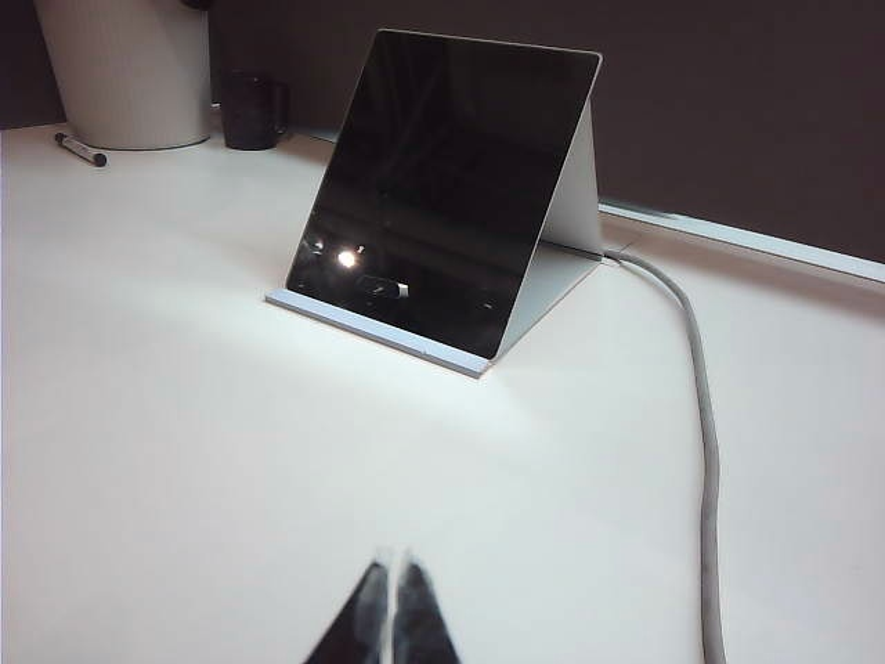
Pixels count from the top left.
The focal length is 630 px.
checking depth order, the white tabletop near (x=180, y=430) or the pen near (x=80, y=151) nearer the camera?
the white tabletop

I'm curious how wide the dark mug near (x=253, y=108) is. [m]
0.089 metres

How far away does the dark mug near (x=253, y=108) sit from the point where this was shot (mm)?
882 millimetres

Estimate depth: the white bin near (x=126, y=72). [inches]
31.2 inches

